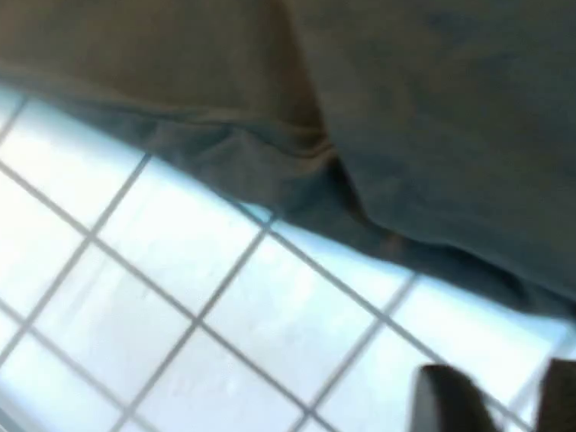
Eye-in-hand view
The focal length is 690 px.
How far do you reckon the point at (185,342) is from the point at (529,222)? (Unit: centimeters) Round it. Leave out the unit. 12
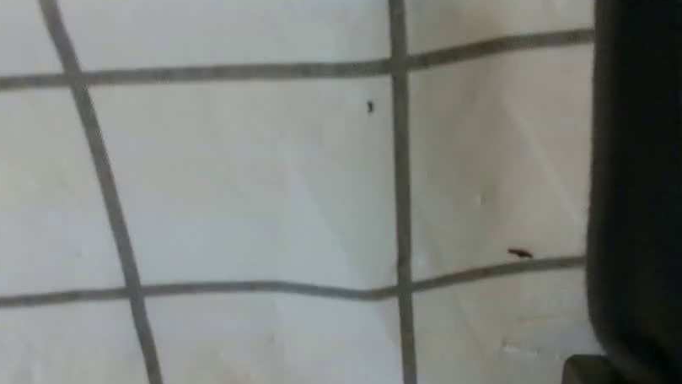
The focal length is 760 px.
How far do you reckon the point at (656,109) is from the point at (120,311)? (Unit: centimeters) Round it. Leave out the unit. 10
